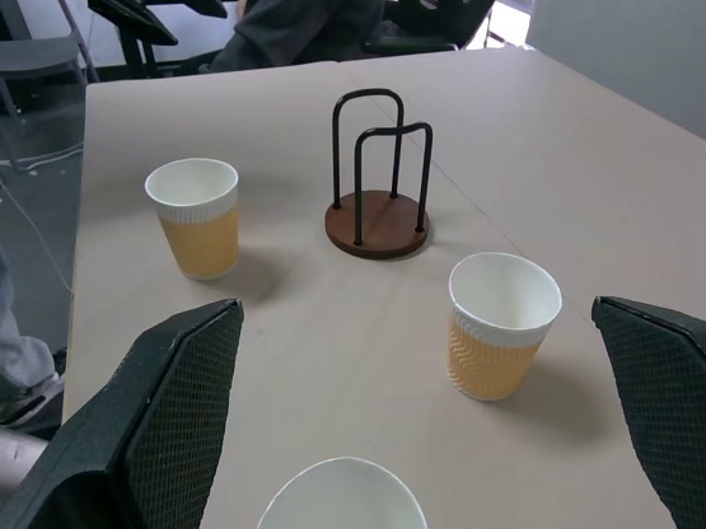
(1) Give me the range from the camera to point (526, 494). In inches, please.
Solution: about 12.0 inches
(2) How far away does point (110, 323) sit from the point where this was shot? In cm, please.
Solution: about 40.4 centimeters
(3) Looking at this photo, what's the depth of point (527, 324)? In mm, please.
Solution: about 333 millimeters
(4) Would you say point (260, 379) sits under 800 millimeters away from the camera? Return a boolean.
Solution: true
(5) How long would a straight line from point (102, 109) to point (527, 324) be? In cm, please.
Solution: about 63.9 centimeters
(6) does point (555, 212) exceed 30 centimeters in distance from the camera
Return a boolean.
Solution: true
